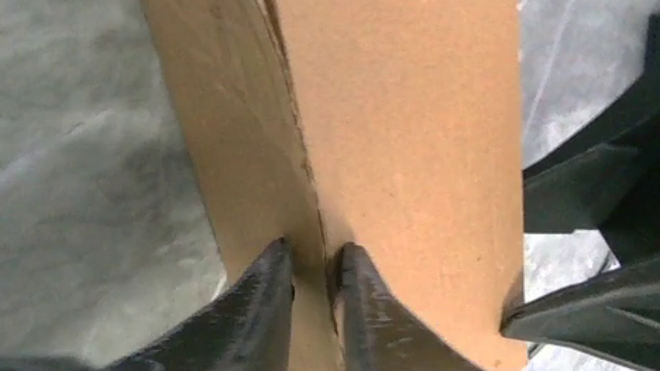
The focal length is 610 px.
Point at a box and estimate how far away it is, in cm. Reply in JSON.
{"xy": [330, 3], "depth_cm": 12.1}
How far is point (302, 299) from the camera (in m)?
0.15
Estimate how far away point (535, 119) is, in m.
0.33
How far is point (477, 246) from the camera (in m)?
0.19
